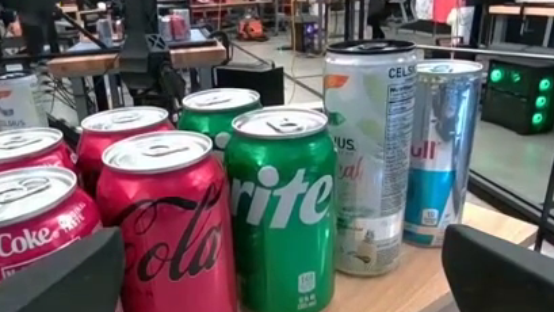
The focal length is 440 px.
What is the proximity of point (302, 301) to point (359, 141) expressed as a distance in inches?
4.17

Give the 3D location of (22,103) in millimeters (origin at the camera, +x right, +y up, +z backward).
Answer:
(-324, 67, -538)

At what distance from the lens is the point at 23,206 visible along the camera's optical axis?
161mm

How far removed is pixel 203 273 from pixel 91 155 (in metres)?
0.101

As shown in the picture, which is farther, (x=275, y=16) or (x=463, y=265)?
(x=275, y=16)

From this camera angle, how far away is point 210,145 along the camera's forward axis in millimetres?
218

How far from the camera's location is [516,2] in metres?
3.487

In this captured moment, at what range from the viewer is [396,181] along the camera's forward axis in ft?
0.976

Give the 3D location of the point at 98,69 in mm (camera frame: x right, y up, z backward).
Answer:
(-800, 384, -1929)

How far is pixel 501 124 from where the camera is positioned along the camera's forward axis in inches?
143.26

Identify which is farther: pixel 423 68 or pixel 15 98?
pixel 15 98

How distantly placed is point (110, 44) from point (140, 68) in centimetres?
164.1

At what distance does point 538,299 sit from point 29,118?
1.972ft

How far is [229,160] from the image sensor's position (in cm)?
25.0

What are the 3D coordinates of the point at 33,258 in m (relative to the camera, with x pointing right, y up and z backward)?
(-0.092, -0.039, -0.158)

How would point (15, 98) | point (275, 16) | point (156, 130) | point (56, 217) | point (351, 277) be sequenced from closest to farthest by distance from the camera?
1. point (56, 217)
2. point (156, 130)
3. point (351, 277)
4. point (15, 98)
5. point (275, 16)

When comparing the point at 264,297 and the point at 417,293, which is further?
the point at 417,293

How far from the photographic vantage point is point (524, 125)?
3.457m

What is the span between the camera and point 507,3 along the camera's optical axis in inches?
141.46

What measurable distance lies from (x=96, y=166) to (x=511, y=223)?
1.094 feet

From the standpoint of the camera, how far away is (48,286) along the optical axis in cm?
7.0

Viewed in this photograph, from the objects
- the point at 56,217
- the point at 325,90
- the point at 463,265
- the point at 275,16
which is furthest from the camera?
the point at 275,16

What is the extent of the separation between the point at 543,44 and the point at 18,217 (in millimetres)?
4072
